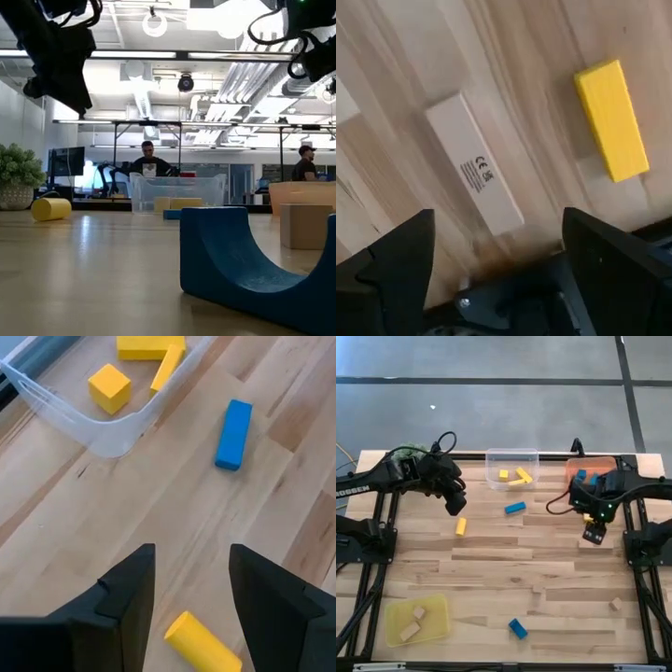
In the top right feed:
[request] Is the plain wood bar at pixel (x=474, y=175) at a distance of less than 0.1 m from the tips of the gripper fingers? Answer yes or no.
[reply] no
